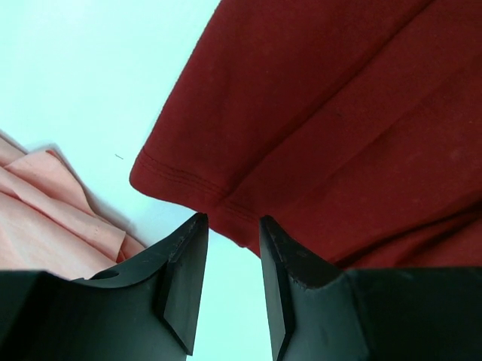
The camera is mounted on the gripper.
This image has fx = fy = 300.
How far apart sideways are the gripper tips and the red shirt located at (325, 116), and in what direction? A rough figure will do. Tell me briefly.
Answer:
For the red shirt: 0.04 m to the right.
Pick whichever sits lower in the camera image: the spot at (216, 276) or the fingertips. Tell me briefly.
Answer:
In the camera image, the spot at (216, 276) appears lower than the fingertips.
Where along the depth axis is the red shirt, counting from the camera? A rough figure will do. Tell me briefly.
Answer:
Around 0.13 m.
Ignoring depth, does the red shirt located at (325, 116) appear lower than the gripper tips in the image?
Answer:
No.
